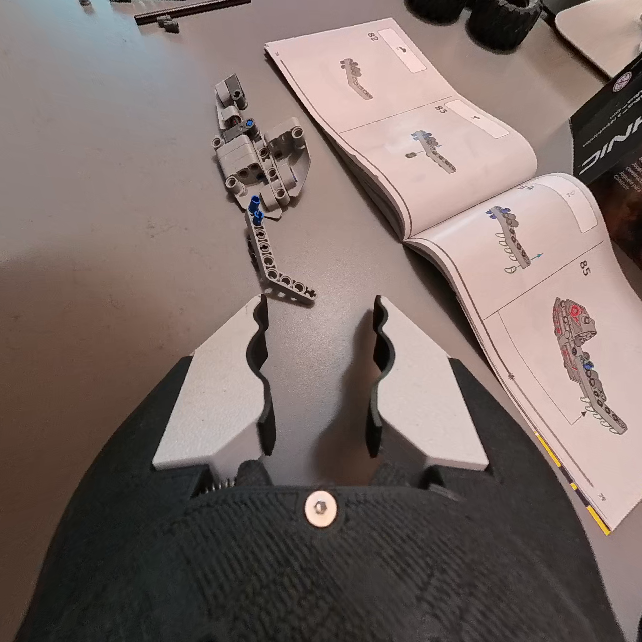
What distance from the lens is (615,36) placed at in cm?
27.4

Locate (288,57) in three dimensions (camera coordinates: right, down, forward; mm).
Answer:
(-25, -205, 210)

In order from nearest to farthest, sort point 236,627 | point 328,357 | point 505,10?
point 236,627, point 328,357, point 505,10

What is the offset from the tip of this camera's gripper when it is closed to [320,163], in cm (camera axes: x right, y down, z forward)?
(0.0, -9.6, 3.6)

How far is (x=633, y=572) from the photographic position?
0.136 m

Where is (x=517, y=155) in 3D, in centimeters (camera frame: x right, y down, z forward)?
(14.1, -11.9, 19.3)

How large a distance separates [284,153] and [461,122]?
0.139 metres

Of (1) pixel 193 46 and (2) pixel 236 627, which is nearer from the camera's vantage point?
(2) pixel 236 627

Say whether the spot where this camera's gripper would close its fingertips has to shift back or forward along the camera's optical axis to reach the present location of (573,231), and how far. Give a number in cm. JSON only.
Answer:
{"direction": "forward", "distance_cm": 2.3}

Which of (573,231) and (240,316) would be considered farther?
(573,231)

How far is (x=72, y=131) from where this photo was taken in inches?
6.74

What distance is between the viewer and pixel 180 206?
0.543 ft

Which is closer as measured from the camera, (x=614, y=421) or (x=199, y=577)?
(x=199, y=577)

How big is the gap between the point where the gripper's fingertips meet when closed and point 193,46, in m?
0.224

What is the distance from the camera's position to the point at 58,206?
156 millimetres

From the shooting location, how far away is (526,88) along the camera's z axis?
0.785ft

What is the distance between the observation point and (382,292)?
165mm

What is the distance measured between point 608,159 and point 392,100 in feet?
0.515

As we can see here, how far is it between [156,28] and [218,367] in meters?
0.283

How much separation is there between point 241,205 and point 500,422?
0.168m

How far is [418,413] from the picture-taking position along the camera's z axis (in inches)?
2.83

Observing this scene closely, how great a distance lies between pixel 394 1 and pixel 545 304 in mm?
310

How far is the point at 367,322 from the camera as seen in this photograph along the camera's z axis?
15.9cm

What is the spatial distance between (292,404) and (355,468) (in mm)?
45

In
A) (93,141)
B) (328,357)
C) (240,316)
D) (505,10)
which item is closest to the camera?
(240,316)

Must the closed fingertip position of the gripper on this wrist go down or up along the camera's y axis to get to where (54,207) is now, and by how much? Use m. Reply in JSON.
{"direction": "up", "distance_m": 0.051}

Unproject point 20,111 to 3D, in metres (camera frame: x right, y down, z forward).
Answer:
(-0.191, -0.133, 0.171)
